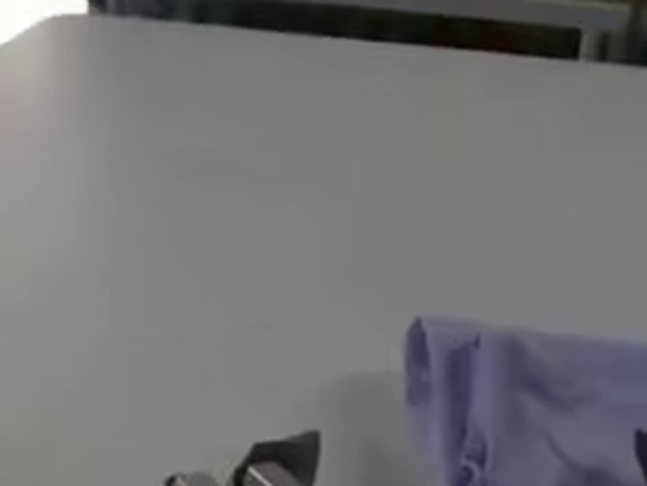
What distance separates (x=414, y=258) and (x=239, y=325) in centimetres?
9.5

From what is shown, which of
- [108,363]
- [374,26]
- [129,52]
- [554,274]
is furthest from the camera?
[374,26]

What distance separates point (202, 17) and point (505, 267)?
1.114m

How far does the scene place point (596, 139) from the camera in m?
0.500

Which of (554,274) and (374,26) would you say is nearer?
(554,274)

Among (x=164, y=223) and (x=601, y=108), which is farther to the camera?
(x=601, y=108)

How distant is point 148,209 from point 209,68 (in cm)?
20.3

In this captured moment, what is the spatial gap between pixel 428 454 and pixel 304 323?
87mm

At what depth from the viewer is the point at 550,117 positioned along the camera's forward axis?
1.731ft

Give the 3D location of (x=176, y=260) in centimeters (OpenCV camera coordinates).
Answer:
(-6.6, 0.8, 36.8)

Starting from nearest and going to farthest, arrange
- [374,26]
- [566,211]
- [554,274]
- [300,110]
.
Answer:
[554,274]
[566,211]
[300,110]
[374,26]

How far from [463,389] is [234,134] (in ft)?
0.847

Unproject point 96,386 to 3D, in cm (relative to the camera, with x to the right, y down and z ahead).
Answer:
(-8.2, 5.3, 29.8)

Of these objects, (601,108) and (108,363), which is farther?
(601,108)

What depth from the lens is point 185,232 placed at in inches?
15.37

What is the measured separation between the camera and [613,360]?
300 millimetres

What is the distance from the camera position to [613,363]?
300mm

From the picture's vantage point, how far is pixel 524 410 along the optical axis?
0.898ft

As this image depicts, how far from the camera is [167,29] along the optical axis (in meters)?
0.647

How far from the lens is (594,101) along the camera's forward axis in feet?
1.828

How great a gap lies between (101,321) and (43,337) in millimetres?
22

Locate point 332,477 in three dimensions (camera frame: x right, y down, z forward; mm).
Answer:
(4, 79, 261)

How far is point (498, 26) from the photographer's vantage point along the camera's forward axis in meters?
1.293
